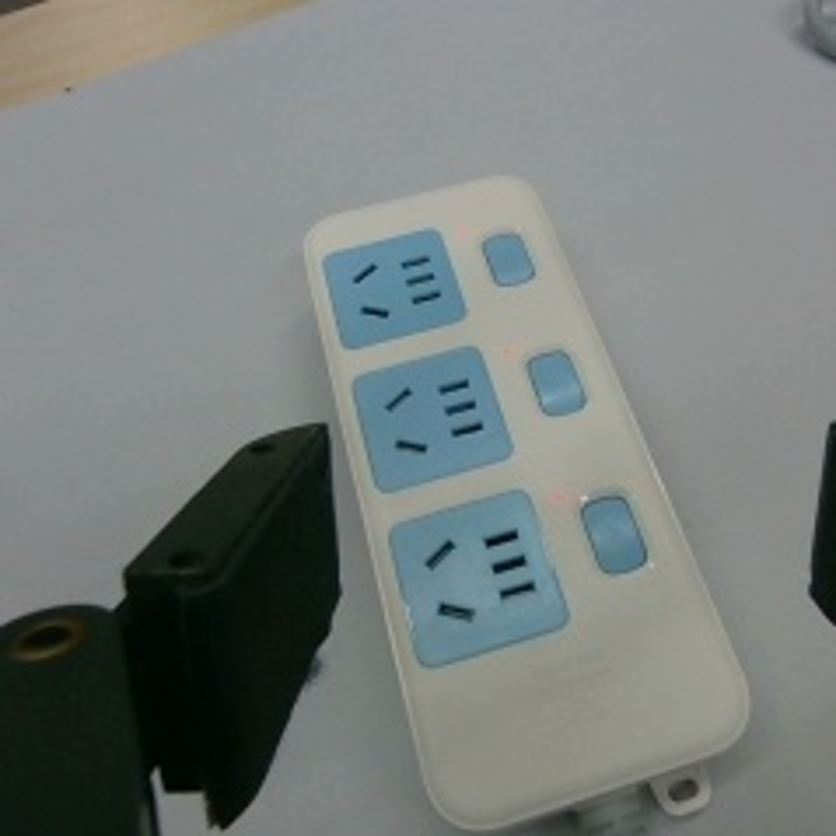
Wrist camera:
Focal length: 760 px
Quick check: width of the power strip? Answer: 6.9 centimeters
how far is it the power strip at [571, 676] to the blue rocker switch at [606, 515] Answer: 3.7 centimeters
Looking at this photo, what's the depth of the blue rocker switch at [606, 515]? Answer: 17.8 centimeters
